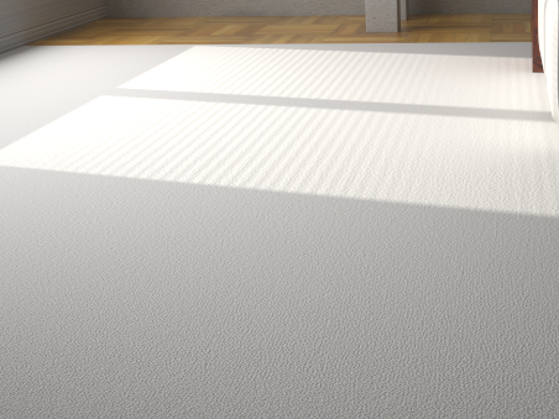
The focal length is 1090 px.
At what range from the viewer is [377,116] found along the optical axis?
439 cm

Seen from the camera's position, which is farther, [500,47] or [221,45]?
[221,45]

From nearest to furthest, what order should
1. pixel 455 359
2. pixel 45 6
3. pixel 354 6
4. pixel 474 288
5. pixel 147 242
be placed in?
pixel 455 359 → pixel 474 288 → pixel 147 242 → pixel 45 6 → pixel 354 6

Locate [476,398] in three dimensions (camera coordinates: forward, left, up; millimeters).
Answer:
(2052, -361, -342)

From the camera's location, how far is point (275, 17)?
769 centimetres

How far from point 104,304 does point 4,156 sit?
62.7 inches

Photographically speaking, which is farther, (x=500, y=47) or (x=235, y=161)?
(x=500, y=47)

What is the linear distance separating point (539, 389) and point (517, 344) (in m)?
0.20

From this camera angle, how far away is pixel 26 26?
678 cm

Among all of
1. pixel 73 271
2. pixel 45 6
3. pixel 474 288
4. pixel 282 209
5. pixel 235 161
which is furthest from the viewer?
pixel 45 6

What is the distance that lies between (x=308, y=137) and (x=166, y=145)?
52 centimetres

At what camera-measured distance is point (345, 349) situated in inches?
90.2

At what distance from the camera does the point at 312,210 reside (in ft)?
10.5

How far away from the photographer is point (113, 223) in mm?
3195

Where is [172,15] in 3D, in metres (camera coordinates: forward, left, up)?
(7.96, 0.79, 1.41)

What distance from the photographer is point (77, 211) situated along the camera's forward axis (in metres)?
3.32

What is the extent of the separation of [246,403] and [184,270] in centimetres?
75

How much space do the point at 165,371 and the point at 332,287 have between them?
53 centimetres

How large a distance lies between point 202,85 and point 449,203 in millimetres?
2256

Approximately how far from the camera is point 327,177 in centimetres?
355

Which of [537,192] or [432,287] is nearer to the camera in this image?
[432,287]

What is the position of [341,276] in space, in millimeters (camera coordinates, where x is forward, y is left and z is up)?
(2688, -152, -158)

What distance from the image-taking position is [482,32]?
6587mm
